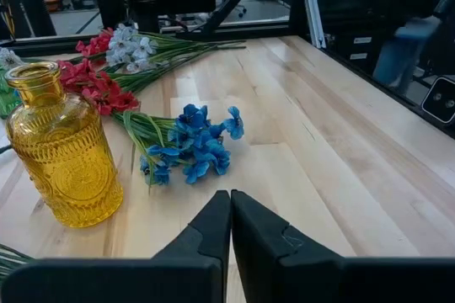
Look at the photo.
Operator: how wide the yellow vase at (53, 126) is? Tell me briefly.
Robot: About 6cm, judging by the image.
